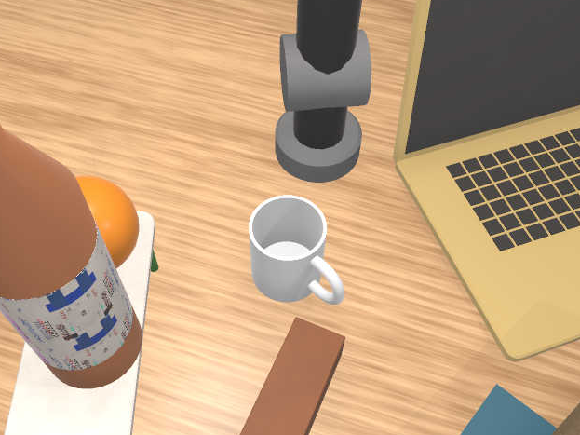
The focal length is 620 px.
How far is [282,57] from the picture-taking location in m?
0.583

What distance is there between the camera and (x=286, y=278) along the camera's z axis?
0.543 metres

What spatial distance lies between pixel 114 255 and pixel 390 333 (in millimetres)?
255

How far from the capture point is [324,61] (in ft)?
1.790

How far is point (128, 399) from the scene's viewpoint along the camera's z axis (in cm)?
46.6

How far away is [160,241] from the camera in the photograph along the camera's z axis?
0.617 meters

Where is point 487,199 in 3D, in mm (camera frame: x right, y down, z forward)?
(201, -18, 637)

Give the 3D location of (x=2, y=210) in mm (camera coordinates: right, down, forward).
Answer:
(-141, -3, 301)

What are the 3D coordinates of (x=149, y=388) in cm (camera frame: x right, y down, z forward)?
(-12.2, 14.8, 53.3)

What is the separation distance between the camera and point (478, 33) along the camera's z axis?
0.570 meters

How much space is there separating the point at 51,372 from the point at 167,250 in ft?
0.567

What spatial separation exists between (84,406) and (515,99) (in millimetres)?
510

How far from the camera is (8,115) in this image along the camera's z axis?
709mm

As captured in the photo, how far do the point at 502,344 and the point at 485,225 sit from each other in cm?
12.4

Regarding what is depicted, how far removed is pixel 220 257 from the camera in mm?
608

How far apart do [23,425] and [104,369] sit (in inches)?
2.94

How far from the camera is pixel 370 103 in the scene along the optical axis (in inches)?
28.69
